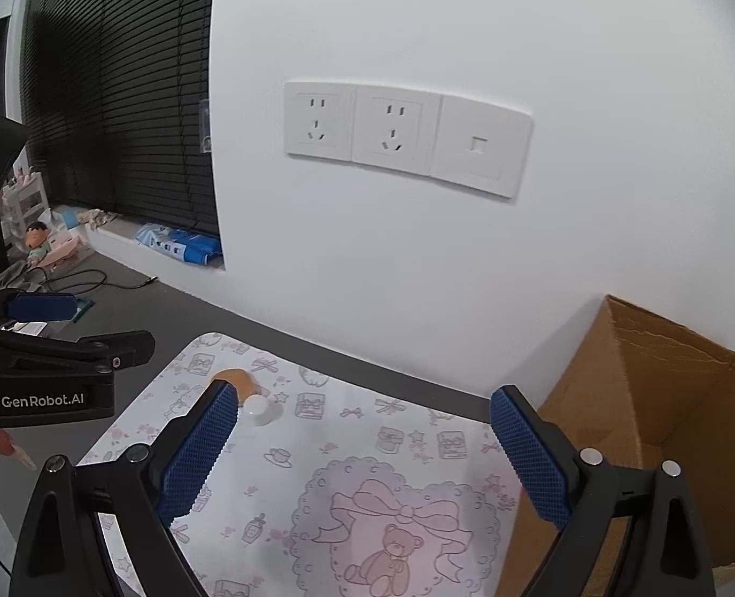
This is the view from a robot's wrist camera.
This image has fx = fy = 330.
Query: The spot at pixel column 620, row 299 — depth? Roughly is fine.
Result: Somewhere near 0.28m.
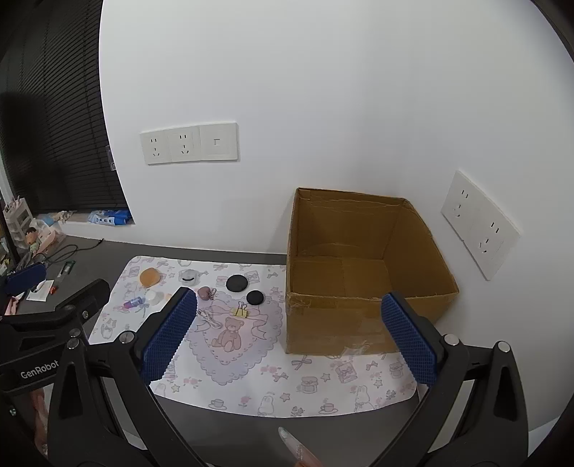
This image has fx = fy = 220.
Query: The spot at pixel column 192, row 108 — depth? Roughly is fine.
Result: Somewhere near 0.39m.
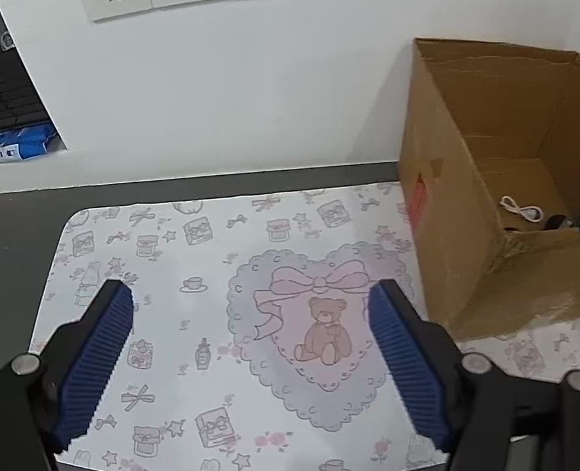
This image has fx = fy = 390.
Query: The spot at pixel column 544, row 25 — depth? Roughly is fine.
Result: Somewhere near 0.40m.
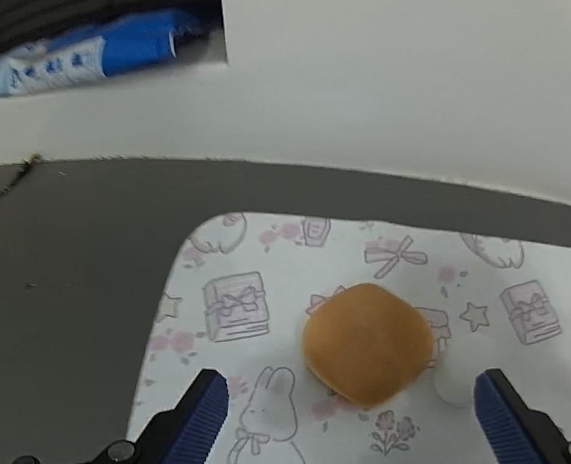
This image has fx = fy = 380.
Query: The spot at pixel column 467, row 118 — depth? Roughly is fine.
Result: Somewhere near 0.22m.
